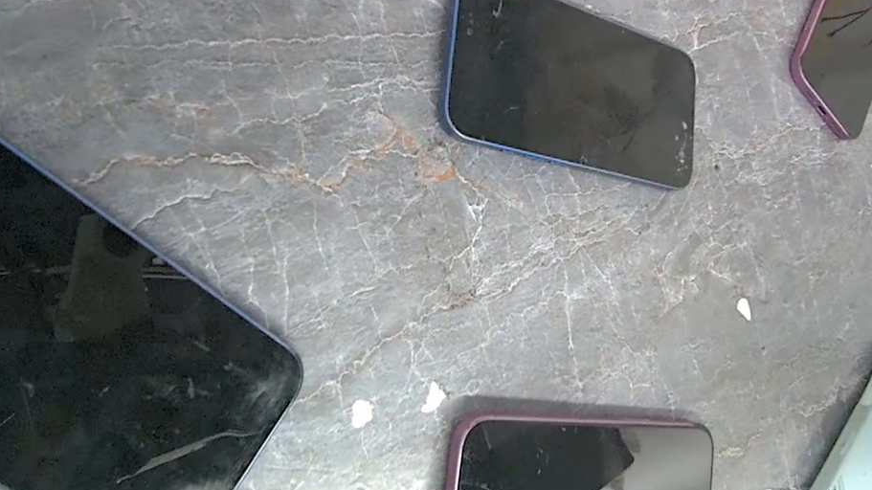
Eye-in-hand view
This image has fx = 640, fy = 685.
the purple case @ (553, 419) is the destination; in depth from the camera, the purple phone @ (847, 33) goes closer
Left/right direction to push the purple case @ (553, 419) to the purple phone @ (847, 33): right.
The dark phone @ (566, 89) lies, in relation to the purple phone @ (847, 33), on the left side of it in the image.
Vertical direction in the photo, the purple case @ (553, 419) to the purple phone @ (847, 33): up.
